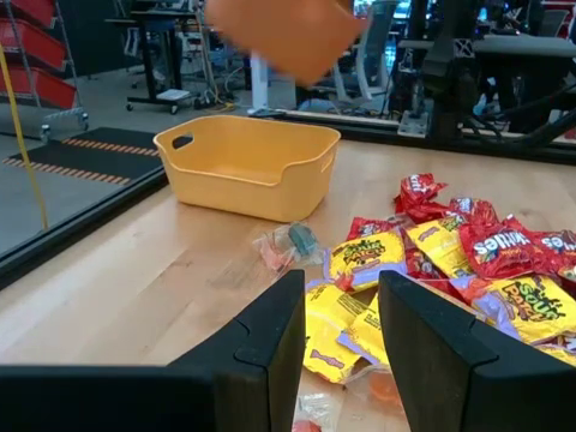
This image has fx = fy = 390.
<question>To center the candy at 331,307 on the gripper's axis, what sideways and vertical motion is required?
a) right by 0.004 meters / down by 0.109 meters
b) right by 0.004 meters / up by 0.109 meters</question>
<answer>a</answer>
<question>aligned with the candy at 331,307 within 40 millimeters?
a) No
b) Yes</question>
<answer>a</answer>
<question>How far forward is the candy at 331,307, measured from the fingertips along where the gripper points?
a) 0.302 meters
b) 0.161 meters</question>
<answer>b</answer>
